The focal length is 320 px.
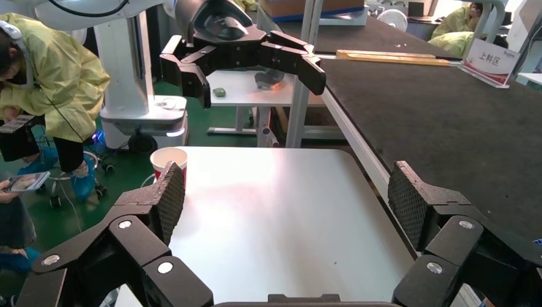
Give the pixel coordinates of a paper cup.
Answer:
(169, 159)

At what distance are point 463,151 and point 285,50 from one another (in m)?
0.45

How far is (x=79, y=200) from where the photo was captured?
5.428ft

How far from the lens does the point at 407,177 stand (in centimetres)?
13.2

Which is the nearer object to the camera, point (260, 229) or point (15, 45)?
point (260, 229)

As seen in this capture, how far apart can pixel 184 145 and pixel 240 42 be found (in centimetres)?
190.0

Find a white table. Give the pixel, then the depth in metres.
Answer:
(281,215), 0.728 metres

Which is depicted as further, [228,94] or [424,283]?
[228,94]

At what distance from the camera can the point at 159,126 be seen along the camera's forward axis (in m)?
2.00

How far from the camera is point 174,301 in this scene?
0.231ft

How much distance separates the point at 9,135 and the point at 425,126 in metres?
1.56

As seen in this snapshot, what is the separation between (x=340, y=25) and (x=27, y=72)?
4.457 ft

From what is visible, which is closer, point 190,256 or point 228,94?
point 190,256

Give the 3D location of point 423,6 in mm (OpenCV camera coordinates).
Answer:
(1708, -1654, 3576)

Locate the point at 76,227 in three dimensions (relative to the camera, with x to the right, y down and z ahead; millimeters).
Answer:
(-942, 359, 1512)

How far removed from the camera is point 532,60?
2.17 metres

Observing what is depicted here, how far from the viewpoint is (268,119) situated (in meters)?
1.43

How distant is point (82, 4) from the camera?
45.1 cm

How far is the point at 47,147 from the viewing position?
157.6cm
